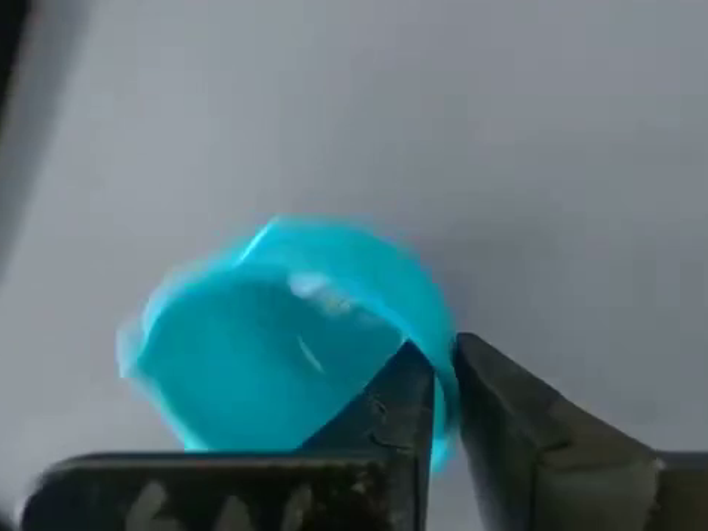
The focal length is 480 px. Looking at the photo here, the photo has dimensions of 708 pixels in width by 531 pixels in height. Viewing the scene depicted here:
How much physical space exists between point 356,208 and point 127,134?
0.074m

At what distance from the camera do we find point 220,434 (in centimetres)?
11.6

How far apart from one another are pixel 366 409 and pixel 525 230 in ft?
0.234

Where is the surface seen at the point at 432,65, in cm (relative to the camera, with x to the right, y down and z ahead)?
(2.0, -4.9, 11.7)

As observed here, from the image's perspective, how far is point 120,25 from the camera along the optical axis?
14.1 cm

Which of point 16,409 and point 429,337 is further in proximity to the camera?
point 16,409

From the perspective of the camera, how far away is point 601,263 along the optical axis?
114mm

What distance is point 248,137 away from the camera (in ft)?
0.448

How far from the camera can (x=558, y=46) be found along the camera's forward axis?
0.107 m

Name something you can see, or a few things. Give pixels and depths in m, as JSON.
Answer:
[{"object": "light blue cup", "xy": [286, 338], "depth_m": 0.131}]

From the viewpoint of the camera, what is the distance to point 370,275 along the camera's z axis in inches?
3.80

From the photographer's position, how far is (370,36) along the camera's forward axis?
120 mm

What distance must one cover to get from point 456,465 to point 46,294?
0.487 ft

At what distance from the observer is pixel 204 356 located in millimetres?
119

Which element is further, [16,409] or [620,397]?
[16,409]

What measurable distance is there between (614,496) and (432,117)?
0.099 meters

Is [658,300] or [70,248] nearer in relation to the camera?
[658,300]

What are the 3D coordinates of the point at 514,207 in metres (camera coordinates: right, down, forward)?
(0.041, -0.015, 0.118)
